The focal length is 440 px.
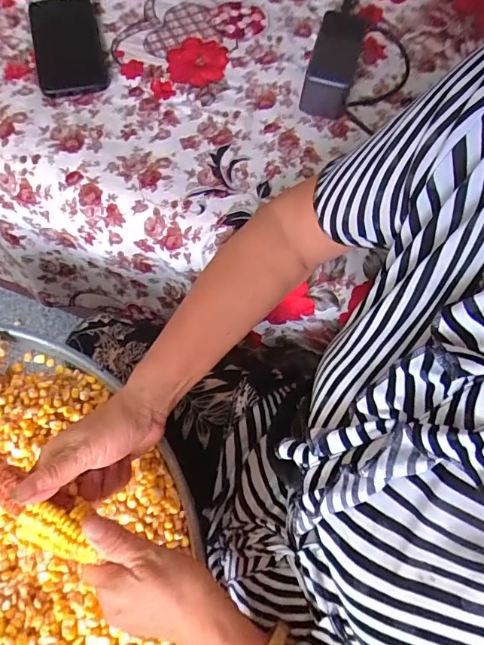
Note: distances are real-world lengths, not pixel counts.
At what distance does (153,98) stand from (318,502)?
0.47 m

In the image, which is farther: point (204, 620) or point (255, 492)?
point (255, 492)

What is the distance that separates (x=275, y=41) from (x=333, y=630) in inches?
24.64

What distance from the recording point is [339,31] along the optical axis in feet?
1.74

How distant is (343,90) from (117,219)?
0.29 m

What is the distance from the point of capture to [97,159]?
18.62 inches

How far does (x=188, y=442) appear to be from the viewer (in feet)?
1.56

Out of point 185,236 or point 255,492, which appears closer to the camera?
point 255,492

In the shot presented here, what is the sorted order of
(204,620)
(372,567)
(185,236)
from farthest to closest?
(185,236) → (204,620) → (372,567)

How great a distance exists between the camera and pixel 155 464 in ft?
1.34

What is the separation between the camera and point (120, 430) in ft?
1.10

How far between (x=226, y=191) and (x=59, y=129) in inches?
7.74

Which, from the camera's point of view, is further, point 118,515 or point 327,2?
point 327,2

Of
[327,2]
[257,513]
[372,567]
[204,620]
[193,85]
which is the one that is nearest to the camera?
[372,567]

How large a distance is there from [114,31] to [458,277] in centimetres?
53.6

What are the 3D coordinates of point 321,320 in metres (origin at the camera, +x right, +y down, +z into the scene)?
(0.085, -0.002, 0.467)

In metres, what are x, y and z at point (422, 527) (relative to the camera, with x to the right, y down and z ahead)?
(0.091, 0.104, 0.220)

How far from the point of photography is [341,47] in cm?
51.3

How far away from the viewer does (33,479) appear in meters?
0.31

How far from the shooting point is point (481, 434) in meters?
0.20

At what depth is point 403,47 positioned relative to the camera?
1.896 feet

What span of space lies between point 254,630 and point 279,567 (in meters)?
0.05

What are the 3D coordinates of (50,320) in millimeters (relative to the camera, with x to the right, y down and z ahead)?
(-391, -3, 898)
